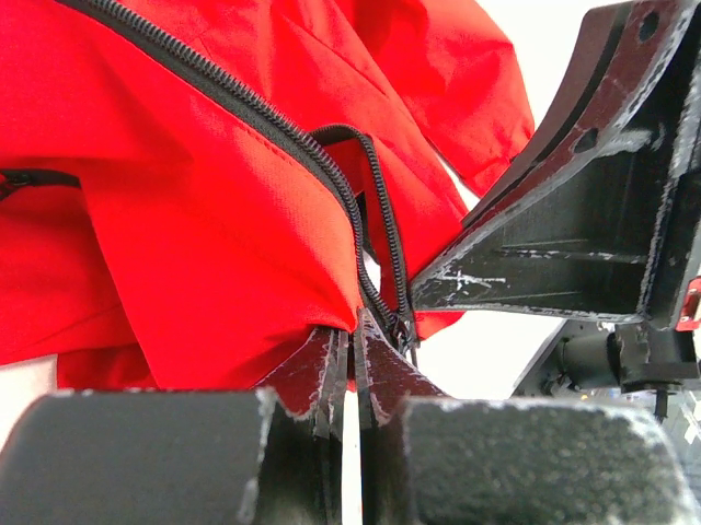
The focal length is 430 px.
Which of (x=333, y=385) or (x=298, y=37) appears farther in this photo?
(x=298, y=37)

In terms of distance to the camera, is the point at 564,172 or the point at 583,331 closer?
the point at 564,172

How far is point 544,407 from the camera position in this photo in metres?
0.033

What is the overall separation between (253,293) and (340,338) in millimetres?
30

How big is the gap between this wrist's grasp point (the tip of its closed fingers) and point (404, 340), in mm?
24

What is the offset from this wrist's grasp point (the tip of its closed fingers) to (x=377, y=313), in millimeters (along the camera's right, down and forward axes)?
(9, -2, 2)

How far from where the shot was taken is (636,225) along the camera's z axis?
14.4 cm

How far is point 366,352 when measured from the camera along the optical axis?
0.101 m

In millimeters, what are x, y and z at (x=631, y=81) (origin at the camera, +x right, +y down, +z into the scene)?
(81, -53, 122)

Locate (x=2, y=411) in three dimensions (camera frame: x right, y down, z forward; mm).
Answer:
(-200, 83, 244)

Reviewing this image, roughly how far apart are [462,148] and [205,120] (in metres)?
0.408

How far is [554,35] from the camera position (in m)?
0.628

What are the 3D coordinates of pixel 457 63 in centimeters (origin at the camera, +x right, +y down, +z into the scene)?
(10.9, -20.7, 43.6)

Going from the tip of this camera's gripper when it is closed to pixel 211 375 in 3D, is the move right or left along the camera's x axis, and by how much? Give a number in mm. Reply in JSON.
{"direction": "left", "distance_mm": 42}

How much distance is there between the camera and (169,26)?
28.1cm

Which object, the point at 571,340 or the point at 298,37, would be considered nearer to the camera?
the point at 298,37

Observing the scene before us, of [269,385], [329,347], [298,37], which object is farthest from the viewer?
[298,37]

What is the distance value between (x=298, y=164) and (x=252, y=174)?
1.3 centimetres

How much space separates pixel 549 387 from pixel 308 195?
0.466 metres

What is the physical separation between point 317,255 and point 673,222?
113 millimetres

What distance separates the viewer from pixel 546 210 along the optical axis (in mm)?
147

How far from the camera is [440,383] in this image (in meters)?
0.411

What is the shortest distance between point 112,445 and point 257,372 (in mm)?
98

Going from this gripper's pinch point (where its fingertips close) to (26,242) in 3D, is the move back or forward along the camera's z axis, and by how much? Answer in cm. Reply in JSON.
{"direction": "forward", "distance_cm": 7.4}

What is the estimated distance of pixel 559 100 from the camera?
0.154 m

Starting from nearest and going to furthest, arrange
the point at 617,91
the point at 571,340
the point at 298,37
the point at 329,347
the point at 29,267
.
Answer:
1. the point at 329,347
2. the point at 617,91
3. the point at 29,267
4. the point at 298,37
5. the point at 571,340

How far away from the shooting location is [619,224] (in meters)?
0.149
